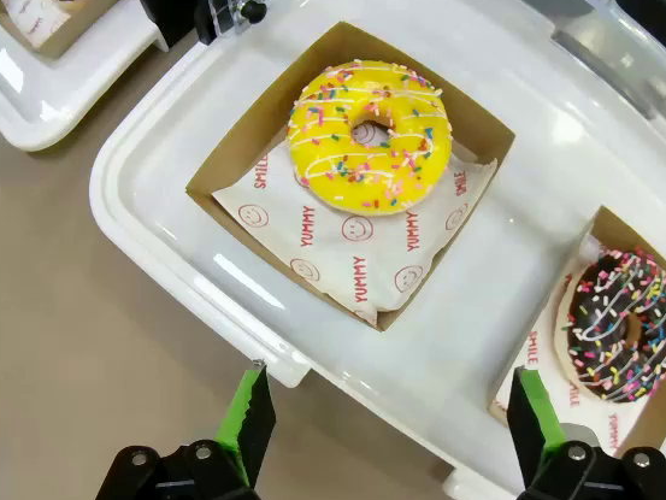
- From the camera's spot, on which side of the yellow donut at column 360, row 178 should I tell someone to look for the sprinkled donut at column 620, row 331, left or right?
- Right
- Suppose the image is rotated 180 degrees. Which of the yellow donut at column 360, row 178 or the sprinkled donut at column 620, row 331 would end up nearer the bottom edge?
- The yellow donut
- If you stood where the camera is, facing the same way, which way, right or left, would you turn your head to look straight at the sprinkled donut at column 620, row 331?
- Right
